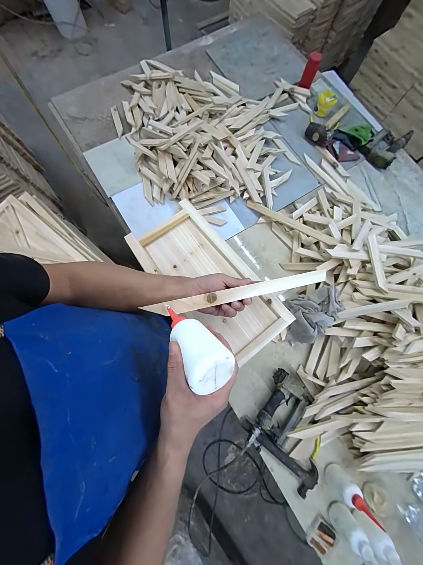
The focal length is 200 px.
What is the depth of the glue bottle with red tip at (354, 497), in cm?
56.2
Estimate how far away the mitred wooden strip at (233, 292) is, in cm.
41.1
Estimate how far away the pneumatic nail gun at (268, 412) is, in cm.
63.9
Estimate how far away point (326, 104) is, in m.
0.853
